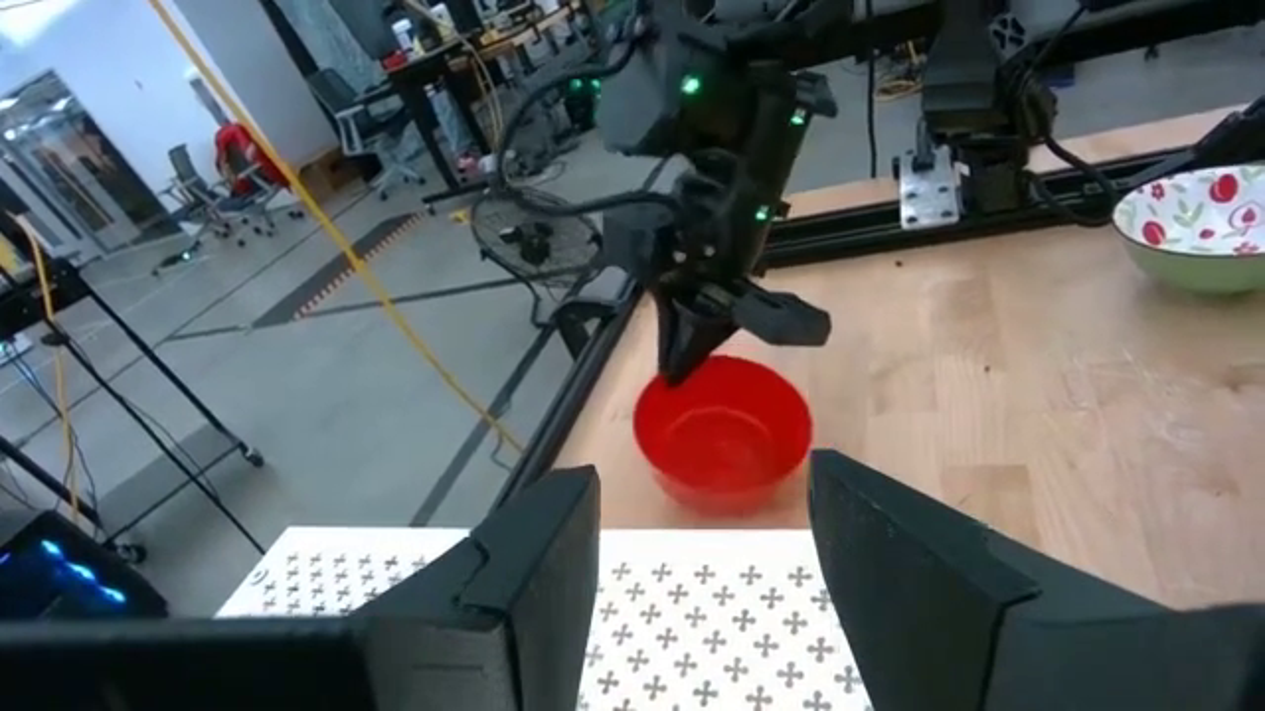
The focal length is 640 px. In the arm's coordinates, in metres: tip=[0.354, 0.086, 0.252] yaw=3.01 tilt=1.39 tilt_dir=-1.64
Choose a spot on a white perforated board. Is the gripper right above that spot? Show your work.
White perforated board: pixel (718, 634)
Going straight down, the gripper lands: below the picture
Gap right in the picture: about -0.020 m
Gap up in the picture: about 0.043 m
Picture right, in the arm's axes = (cos(yaw), sin(yaw)) = (cos(3.01), sin(3.01)) = (-0.991, 0.131)
Picture up, in the arm's axes = (-sin(yaw), cos(yaw)) = (-0.131, -0.991)
Move = gap right * picture right + gap up * picture up = -0.020 * (-0.991, 0.131) + 0.043 * (-0.131, -0.991) = (0.014, -0.045) m
New position = tip + move = (0.354, 0.086) + (0.014, -0.045) = (0.368, 0.041) m
Length of the move = sqrt(0.014^2 + (-0.045)^2) = 0.047 m
Lined up (within 0.02 m)? 0.047 >= 0.02, so no
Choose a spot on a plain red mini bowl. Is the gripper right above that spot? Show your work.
Plain red mini bowl: pixel (722, 427)
Going straight down, the gripper lands: below the picture
Gap right in the picture: about -0.019 m
Gap up in the picture: about 0.286 m
Picture right, in the arm's axes = (cos(yaw), sin(yaw)) = (cos(3.01), sin(3.01)) = (-0.991, 0.131)
Picture up, in the arm's axes = (-sin(yaw), cos(yaw)) = (-0.131, -0.991)
Move = gap right * picture right + gap up * picture up = -0.019 * (-0.991, 0.131) + 0.286 * (-0.131, -0.991) = (-0.019, -0.286) m
New position = tip + move = (0.354, 0.086) + (-0.019, -0.286) = (0.335, -0.200) m
Length of the move = sqrt((-0.019)^2 + (-0.286)^2) = 0.287 m
Lined up (within 0.02 m)? 0.287 >= 0.02, so no
